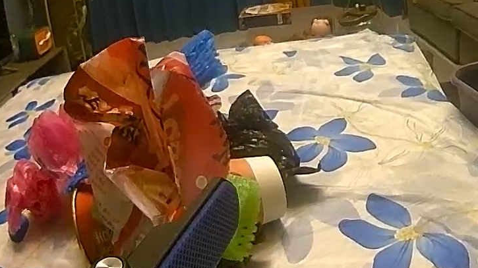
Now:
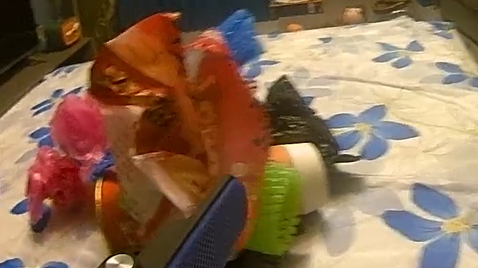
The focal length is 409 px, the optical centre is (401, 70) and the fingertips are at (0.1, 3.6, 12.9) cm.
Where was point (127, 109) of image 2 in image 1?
[99, 126]
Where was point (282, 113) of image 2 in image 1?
[245, 127]
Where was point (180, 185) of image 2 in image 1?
[149, 197]
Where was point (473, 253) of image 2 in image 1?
[423, 259]
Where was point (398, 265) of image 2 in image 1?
out of view
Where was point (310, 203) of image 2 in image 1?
[269, 213]
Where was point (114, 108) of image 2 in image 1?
[87, 125]
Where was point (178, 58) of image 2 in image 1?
[145, 79]
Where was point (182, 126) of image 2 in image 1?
[150, 142]
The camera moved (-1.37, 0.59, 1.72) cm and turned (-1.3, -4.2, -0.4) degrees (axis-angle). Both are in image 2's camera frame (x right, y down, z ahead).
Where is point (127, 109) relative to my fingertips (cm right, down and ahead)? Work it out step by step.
In image 1: (99, 126)
Lens distortion: too large to triangulate
Depth by eye ~ 20.2 cm
Right of the camera ~ -16.2 cm
Down from the camera ~ 2.3 cm
From the fingertips = (right, down, depth) - fingertips = (-16.2, 2.3, 20.2) - (0.1, 3.6, 12.9) = (-16.3, -1.3, 7.3) cm
Between the fingers? no
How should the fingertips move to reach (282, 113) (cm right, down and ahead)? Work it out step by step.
In image 1: (245, 127)
Lens distortion: too large to triangulate
Depth by eye ~ 34.7 cm
Right of the camera ~ -10.4 cm
Down from the camera ~ 3.8 cm
From the fingertips = (right, down, depth) - fingertips = (-10.4, 3.8, 34.7) - (0.1, 3.6, 12.9) = (-10.5, 0.2, 21.8) cm
Between the fingers? no
